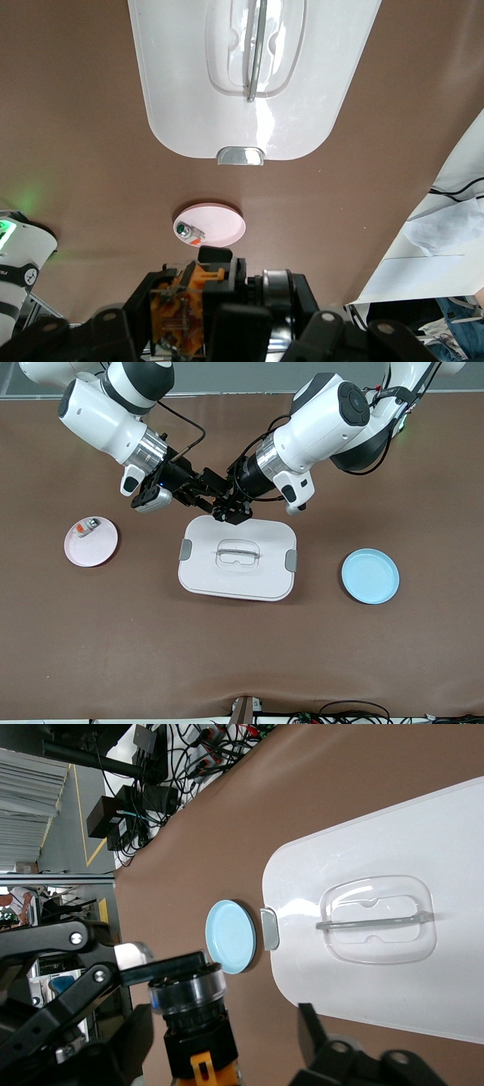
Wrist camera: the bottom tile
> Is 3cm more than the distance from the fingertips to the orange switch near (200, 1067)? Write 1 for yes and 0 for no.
0
